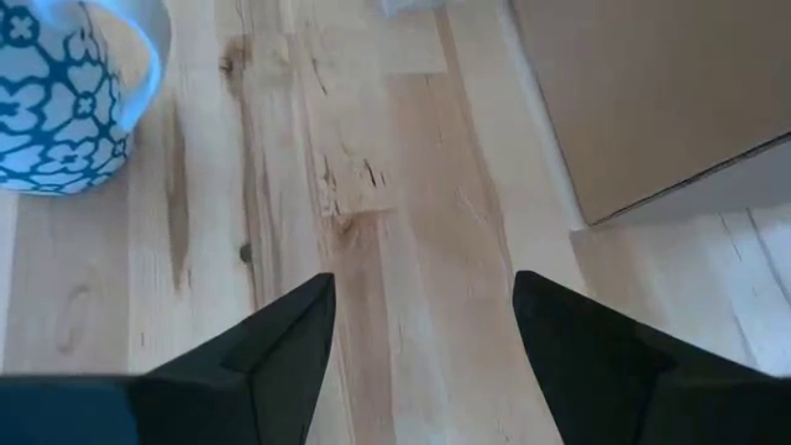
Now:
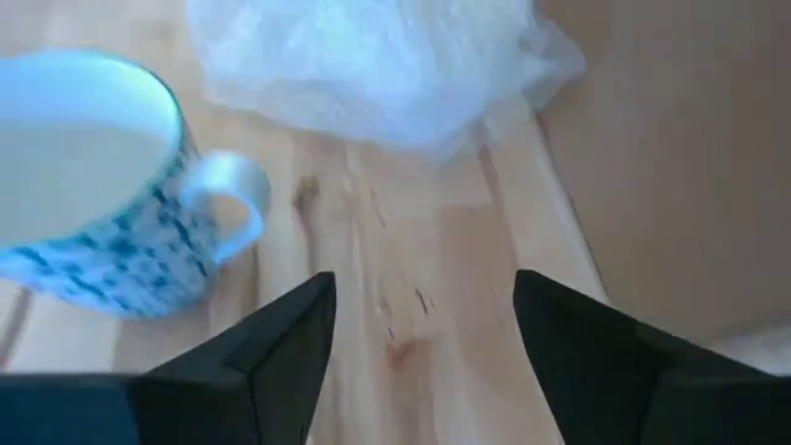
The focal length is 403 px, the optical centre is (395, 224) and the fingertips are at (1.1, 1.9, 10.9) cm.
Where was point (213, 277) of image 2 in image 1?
[126, 150]
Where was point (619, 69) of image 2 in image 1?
out of view
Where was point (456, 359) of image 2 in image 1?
[408, 233]
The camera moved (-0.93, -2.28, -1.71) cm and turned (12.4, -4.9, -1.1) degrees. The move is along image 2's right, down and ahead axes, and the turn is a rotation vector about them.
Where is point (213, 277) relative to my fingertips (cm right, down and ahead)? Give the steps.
Same point in image 1: (126, 150)
Lens distortion: small
Without the rotation = (126, 150) rotated by (-12.4, 4.9, 1.1) degrees = (178, 235)
Shift in y = 235 - 277 = -42 px
Pixels from centre = 235 - 224 = 11 px
Depth = (focal length * move down - pixels from centre * move ahead) / shift = (403 * (-2.28) - 11 * (-1.71)) / (-42) = (-918.84 - (-18.81)) / (-42) = -900.03 / (-42) = 21.4 cm
Right of the camera = (x - centre x) * depth / focal length = (213 - 395) * 21.4 / 403 = -9.7 cm
Down from the camera = (y - centre y) * depth / focal length = (277 - 224) * 21.4 / 403 = 2.8 cm
From the fingertips = (right, down, depth) - fingertips = (-9.7, 2.8, 21.4) - (1.1, 1.9, 10.9) = (-10.8, 0.9, 10.5) cm
Would closing now pinch that exact spot? no
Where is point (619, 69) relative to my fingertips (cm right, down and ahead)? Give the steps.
Same point in image 1: out of view, so can't triangulate
Depth by eye ~ 21.2 cm
Right of the camera = (x - centre x) * depth / focal length = (619 - 395) * 21.2 / 403 = 11.8 cm
Down from the camera = (y - centre y) * depth / focal length = (69 - 224) * 21.2 / 403 = -8.2 cm
From the fingertips = (right, down, depth) - fingertips = (11.8, -8.2, 21.2) - (1.1, 1.9, 10.9) = (10.7, -10.1, 10.3) cm
Would closing now pinch that exact spot? no
